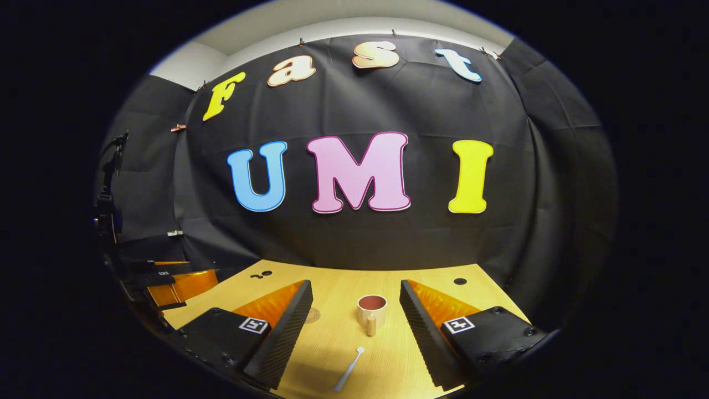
Which is at less depth: the spot at (x=350, y=237) or the spot at (x=405, y=283)? Return JSON.
=> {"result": "spot at (x=405, y=283)"}
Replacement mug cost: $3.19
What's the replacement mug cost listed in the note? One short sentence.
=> The replacement mug costs $3.19.
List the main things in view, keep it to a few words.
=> Mug, white utensil, table, gripper fingers, letters, black cloth
distance from camera to the spot at (x=393, y=155) in metres? Roughly is fine. Return JSON.
=> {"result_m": 0.55}
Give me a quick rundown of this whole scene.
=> A fisheye view looks over a light wooden table with a mug and a small white utensil between two gripper fingers. Behind the table hangs a black cloth with big colorful letters on it. A pale wall or ceiling shows above the cloth.
Could you check if the cup @ (x=371, y=311) is closer to the camera than 0.7 m? Return JSON.
=> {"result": true}
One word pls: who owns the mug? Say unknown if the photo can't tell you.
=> Unknown
Along the viewing direction, how far away is the spot at (x=353, y=236) in metres? Roughly is fine. Return JSON.
=> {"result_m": 0.64}
